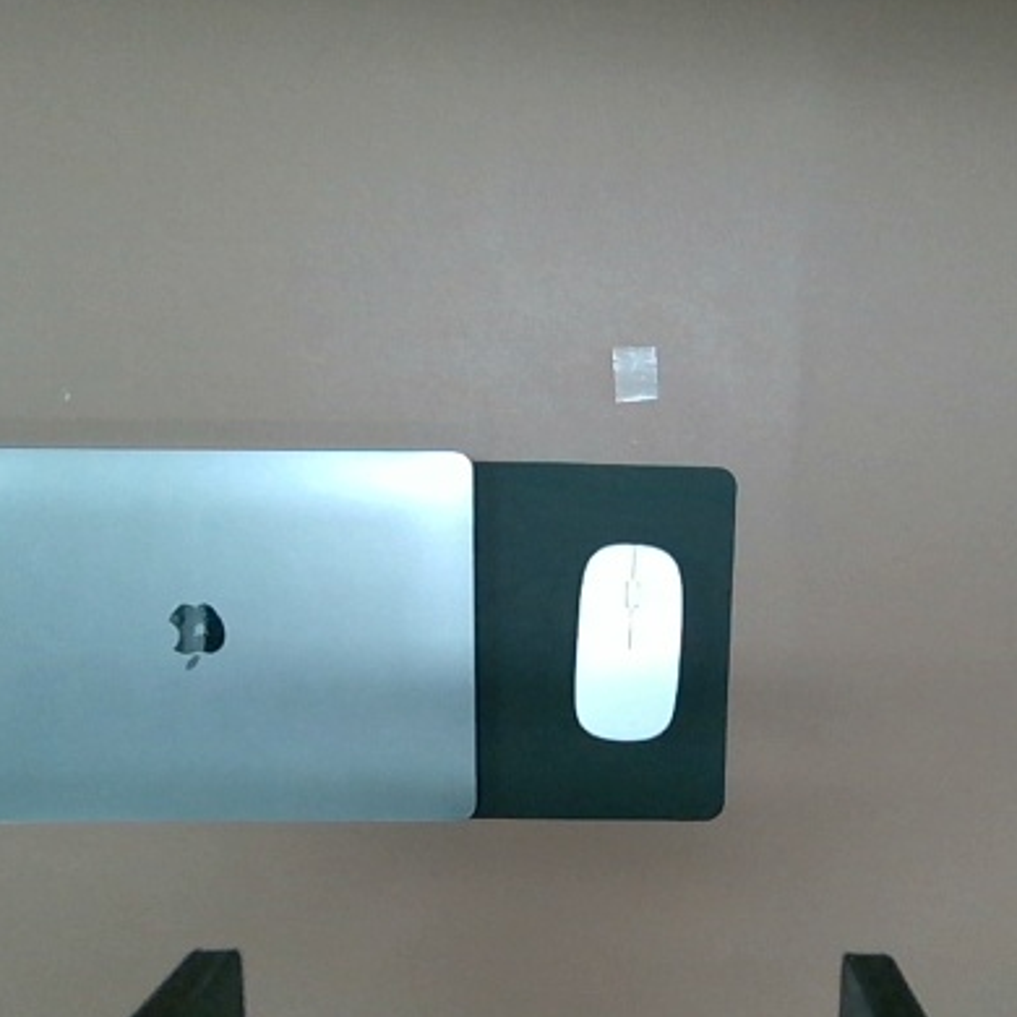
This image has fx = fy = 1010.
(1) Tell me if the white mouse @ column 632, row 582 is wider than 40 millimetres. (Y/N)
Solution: Y
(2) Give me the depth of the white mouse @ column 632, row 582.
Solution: 578 millimetres
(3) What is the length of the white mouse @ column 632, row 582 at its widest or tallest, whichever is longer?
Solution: 114 millimetres
